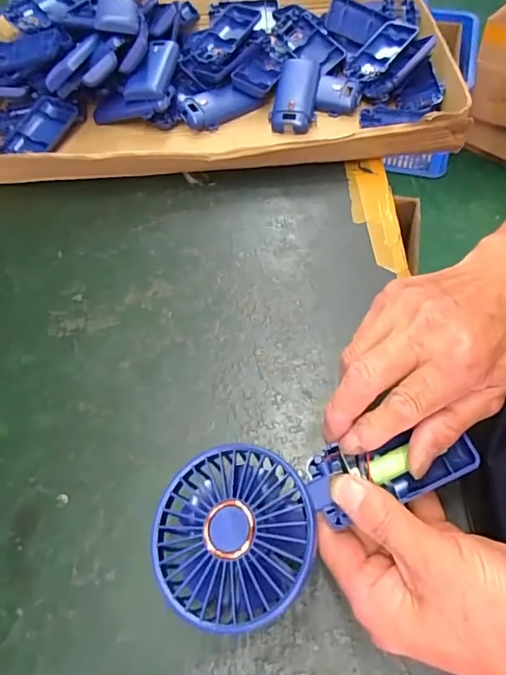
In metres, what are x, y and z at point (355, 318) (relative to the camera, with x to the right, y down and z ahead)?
(0.082, -0.019, 0.391)

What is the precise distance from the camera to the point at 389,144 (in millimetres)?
449

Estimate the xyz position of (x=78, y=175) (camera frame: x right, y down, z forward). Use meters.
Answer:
(-0.172, -0.165, 0.489)

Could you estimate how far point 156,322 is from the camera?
0.412 m

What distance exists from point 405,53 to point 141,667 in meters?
0.584

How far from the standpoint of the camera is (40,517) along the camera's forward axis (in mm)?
353

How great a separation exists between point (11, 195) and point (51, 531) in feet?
1.081

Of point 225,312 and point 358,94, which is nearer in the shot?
point 225,312

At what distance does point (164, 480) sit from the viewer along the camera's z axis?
35.3 centimetres

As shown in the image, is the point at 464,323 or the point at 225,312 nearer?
the point at 464,323

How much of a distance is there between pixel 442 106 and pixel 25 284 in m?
0.448

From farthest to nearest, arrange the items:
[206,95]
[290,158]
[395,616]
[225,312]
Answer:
[206,95] > [290,158] > [225,312] > [395,616]

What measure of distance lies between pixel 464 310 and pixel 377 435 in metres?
0.085

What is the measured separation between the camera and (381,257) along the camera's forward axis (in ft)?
1.369

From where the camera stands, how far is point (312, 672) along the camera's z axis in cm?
30.0

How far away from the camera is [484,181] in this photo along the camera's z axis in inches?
53.31

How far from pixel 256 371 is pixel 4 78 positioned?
1.392 feet

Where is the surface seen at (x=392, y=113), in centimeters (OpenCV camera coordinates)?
(15.1, -24.4, 49.7)

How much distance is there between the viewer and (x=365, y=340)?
0.293m

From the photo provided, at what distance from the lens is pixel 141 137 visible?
51.5 cm

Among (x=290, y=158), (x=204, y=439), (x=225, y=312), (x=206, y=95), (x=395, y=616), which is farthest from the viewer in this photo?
(x=206, y=95)

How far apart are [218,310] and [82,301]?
0.385 ft

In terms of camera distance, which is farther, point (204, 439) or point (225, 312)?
point (225, 312)
